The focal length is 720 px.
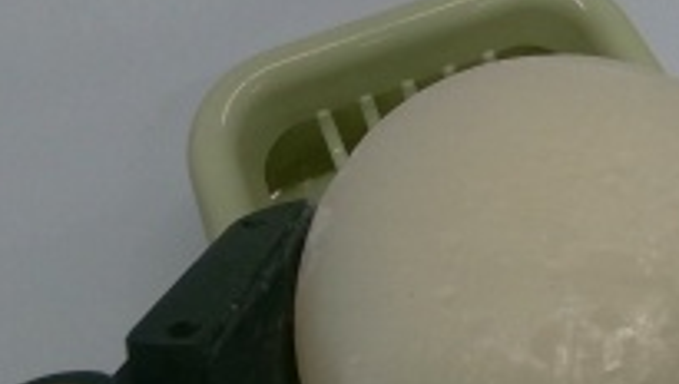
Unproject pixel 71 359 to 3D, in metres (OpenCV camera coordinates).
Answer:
(-0.052, 0.033, 0.154)

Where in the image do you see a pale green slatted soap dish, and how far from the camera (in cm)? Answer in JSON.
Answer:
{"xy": [279, 107], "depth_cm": 13.8}

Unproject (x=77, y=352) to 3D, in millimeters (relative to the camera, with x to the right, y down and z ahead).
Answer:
(-51, 32, 154)

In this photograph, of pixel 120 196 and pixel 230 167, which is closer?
pixel 230 167

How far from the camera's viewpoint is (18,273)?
0.164 meters

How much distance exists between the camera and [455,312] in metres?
0.072

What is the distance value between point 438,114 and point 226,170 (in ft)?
0.175

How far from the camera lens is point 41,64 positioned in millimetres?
186

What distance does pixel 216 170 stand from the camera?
0.425 feet

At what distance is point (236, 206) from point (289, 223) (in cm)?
3.7

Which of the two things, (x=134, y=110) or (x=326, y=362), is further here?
(x=134, y=110)

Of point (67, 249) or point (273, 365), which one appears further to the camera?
point (67, 249)

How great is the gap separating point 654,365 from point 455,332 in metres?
0.020

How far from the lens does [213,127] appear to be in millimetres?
133

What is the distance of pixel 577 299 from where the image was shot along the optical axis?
0.225 ft

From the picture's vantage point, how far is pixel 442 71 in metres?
0.142

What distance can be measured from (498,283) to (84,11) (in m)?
0.152

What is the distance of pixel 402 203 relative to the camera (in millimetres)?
80
